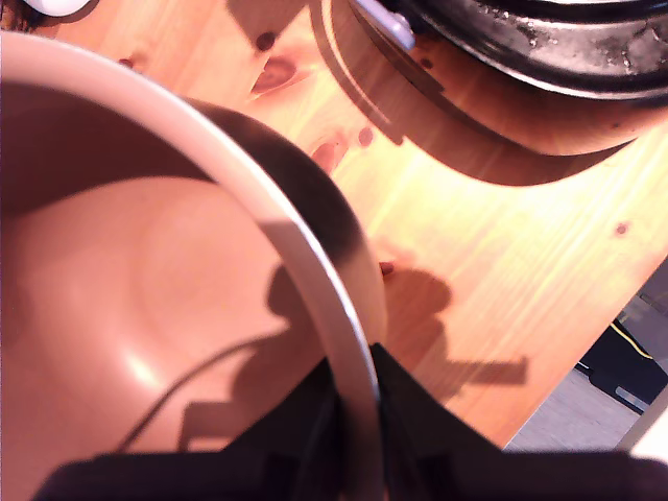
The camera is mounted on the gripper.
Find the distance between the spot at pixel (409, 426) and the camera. Around 9 centimetres.
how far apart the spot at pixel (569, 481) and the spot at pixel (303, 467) It's about 4 centimetres.
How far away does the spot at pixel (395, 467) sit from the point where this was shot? It's about 9 centimetres away.
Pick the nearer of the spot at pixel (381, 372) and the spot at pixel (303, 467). The spot at pixel (303, 467) is closer.
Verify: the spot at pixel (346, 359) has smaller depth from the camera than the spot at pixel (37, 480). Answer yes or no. Yes
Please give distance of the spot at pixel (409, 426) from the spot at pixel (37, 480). Around 14 centimetres, point to point.
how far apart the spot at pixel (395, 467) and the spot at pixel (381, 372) I'd say 2 centimetres.
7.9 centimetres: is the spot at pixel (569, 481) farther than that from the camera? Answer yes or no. No
